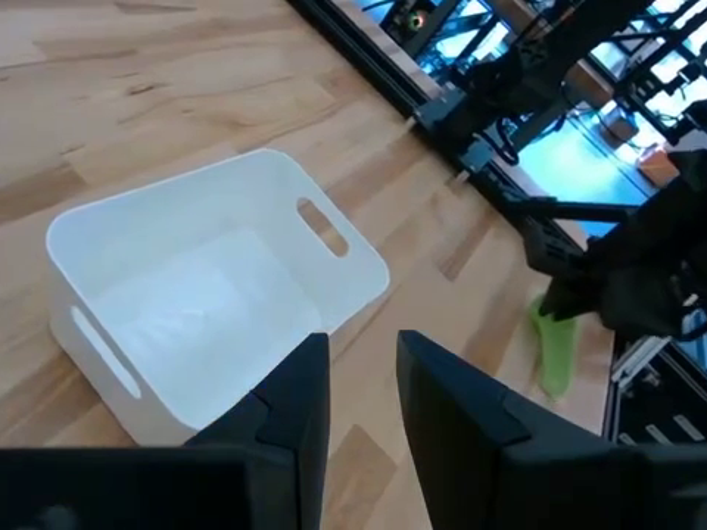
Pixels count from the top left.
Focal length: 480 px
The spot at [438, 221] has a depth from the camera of 643 millimeters.
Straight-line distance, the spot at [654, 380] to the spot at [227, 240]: 672 millimeters.
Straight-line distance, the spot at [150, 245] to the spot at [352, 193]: 268 millimeters.
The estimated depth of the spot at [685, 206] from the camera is 428 millimeters.
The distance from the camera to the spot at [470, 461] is 68 millimeters.
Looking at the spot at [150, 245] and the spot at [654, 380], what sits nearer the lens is the spot at [150, 245].
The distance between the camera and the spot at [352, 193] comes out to 557 millimeters.
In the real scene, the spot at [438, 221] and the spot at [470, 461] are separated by 589 millimeters, point to point.
